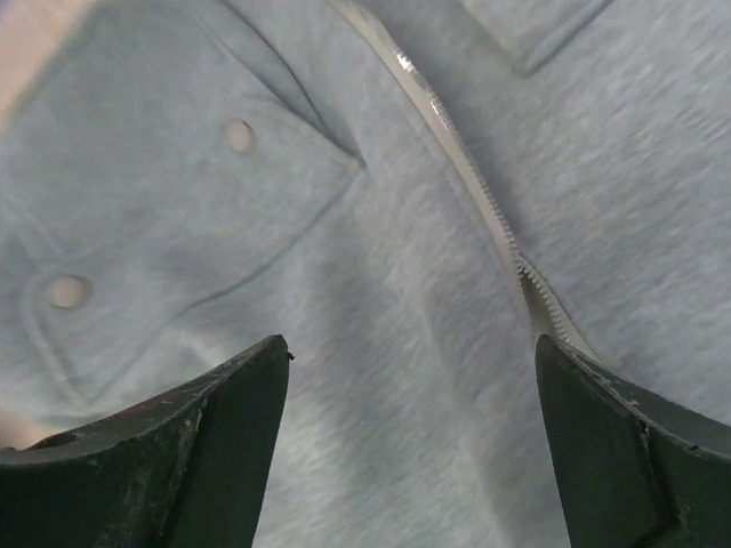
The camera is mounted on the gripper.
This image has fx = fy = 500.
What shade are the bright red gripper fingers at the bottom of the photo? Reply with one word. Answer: Black
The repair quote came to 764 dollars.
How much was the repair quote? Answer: The repair quote was 764 dollars.
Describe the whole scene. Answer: A grey garment with a zipper running down it fills most of the view. On the left there is a flap or pocket-like piece with stitched edges and two round buttons or snaps. Two dark gripper fingers reach in from the bottom corners.
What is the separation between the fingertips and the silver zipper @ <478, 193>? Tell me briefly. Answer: It measures 7 cm.
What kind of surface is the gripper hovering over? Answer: Grey fabric
